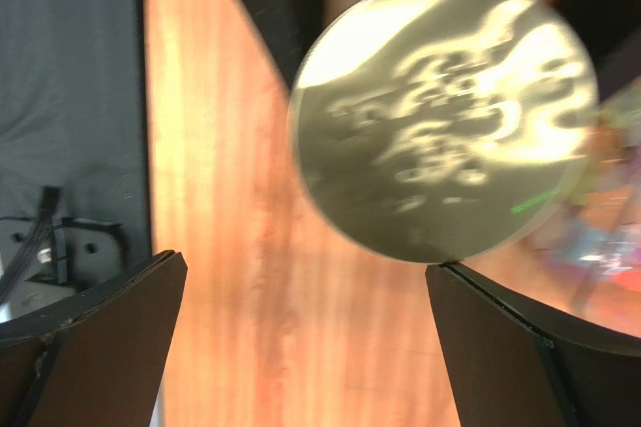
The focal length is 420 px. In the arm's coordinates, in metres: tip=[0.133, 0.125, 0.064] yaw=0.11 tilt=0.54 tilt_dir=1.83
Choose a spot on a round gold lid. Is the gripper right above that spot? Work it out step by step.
Round gold lid: pixel (445, 95)
Spot straight below the gripper: (316, 210)
Offset right in the picture ≈ 0.041 m
Offset up in the picture ≈ 0.058 m
Picture right, in the arm's axes = (cos(yaw), sin(yaw)) = (cos(0.11), sin(0.11)) = (0.994, 0.110)
Picture up, in the arm's axes = (-sin(yaw), cos(yaw)) = (-0.110, 0.994)
Move = offset right × picture right + offset up × picture up = 0.041 × (0.994, 0.110) + 0.058 × (-0.110, 0.994) = (0.034, 0.062) m
Target = tip + move = (0.133, 0.125) + (0.034, 0.062) = (0.167, 0.187) m
Length of the move = √(0.034² + 0.062²) = 0.071 m
Lined up (within 0.02 m)? 0.071 ≥ 0.02, so no
